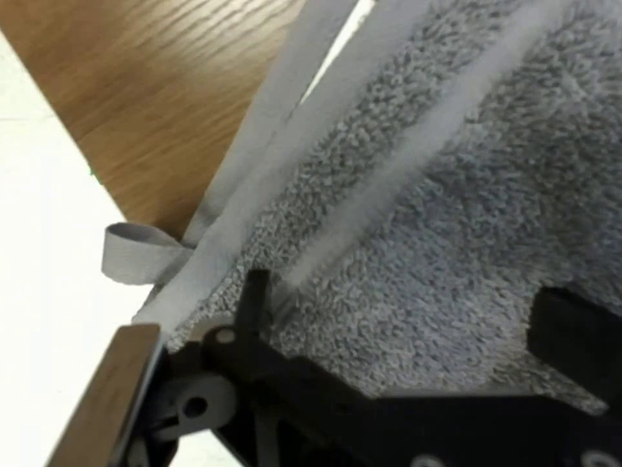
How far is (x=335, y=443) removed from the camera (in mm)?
75

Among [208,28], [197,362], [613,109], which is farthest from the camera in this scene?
[208,28]

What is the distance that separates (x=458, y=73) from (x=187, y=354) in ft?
0.37

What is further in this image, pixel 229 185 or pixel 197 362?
pixel 229 185

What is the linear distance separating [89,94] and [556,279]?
179 mm

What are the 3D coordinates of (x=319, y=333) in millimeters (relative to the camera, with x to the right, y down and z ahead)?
(3, 37, 175)

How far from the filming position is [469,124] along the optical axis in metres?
0.15

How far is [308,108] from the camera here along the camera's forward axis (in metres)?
0.16

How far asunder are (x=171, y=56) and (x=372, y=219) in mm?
91

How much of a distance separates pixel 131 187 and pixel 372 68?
103 mm

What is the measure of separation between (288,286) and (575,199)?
9.9 cm

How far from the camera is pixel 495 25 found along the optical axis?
0.459 ft

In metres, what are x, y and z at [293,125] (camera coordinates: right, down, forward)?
(-0.006, -0.037, 0.161)

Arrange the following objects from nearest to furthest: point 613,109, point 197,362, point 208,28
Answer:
point 197,362
point 613,109
point 208,28

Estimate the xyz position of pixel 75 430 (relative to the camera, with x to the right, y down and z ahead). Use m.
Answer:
(-0.041, 0.035, 0.085)

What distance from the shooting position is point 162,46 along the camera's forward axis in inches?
6.62

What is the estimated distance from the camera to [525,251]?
0.16 metres

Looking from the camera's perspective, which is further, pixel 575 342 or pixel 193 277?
pixel 193 277

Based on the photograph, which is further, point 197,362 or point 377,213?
point 377,213

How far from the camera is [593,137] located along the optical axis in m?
0.14

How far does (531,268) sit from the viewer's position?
6.18 inches

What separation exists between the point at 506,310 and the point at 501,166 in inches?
1.95

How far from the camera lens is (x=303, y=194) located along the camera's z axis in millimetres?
163
